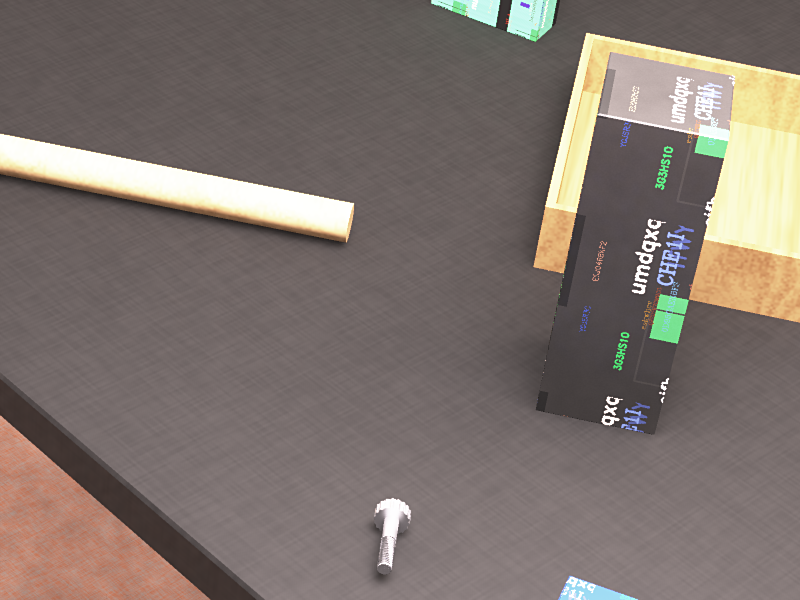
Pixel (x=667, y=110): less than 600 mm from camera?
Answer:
No.
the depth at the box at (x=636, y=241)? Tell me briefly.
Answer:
It's about 1159 mm away.
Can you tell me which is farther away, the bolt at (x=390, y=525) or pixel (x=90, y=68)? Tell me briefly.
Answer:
Farther: pixel (x=90, y=68)
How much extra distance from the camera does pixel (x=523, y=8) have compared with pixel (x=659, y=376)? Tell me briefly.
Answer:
Around 374 mm, I think.
